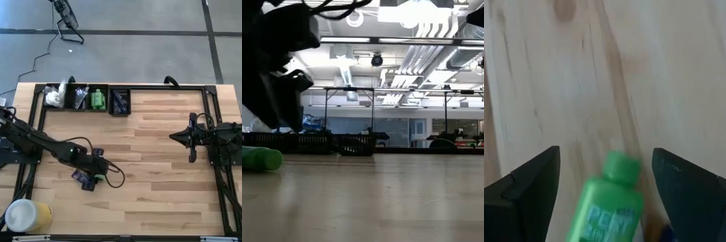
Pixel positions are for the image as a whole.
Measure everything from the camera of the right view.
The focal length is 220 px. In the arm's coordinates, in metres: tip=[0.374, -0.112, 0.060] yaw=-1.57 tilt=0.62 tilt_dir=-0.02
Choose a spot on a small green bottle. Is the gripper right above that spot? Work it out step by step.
Small green bottle: pixel (607, 201)
Going straight down, the gripper lands at: (602, 165)
Offset right in the image ~ 0.002 m
Offset up in the image ~ -0.021 m
Image right, in the arm's axes = (cos(yaw), sin(yaw)) = (cos(-1.57), sin(-1.57)) = (0.001, -1.000)
Image up, in the arm's axes = (-sin(yaw), cos(yaw)) = (1.000, 0.001)
Move = offset right * image right + offset up * image up = 0.002 * (0.001, -1.000) + (-0.021) * (1.000, 0.001) = (-0.021, -0.002) m
Target = tip + move = (0.374, -0.112) + (-0.021, -0.002) = (0.353, -0.114) m
Length of the move = sqrt((-0.021)**2 + (-0.002)**2) = 0.021 m
Lined up (within 0.02 m)? 0.021 >= 0.02, so no
